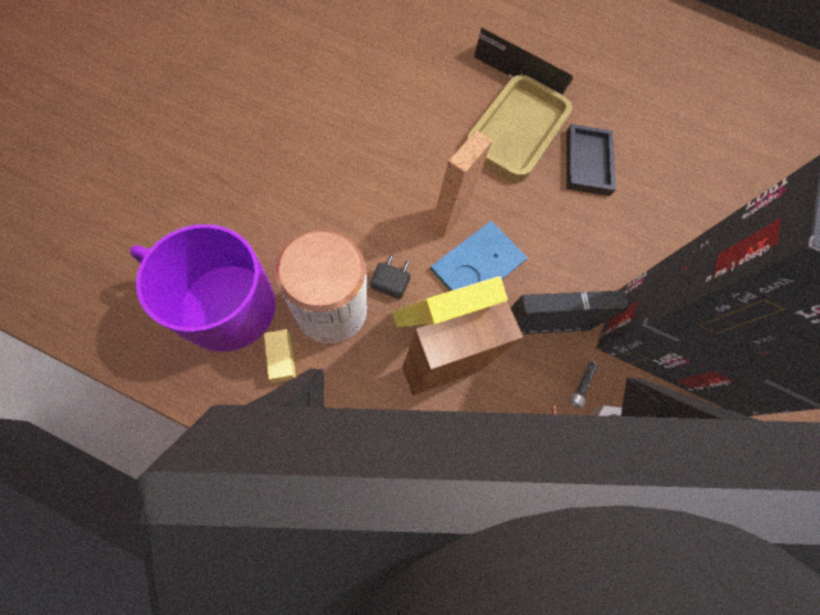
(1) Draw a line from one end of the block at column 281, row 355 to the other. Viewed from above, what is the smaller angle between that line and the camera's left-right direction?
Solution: Roughly 78 degrees.
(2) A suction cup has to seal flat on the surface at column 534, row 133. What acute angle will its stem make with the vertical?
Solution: Roughly 0 degrees.
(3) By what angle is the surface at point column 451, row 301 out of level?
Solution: Roughly 17 degrees.
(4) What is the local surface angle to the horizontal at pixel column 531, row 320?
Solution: Roughly 90 degrees.
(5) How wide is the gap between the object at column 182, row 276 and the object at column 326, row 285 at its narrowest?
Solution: Roughly 0.02 m.
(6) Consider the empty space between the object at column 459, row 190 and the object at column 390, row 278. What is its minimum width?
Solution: Roughly 0.05 m.
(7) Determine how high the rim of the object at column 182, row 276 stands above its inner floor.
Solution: Roughly 0.08 m.
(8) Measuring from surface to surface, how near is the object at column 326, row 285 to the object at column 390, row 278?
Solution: Roughly 0.01 m.
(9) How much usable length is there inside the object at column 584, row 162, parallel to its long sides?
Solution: Roughly 0.08 m.
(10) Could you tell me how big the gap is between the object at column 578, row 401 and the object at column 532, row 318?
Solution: Roughly 0.04 m.
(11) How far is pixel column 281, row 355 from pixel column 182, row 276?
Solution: Roughly 0.13 m.
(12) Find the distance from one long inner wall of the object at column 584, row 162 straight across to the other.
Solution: Roughly 0.05 m.
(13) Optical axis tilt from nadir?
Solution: Roughly 20 degrees.
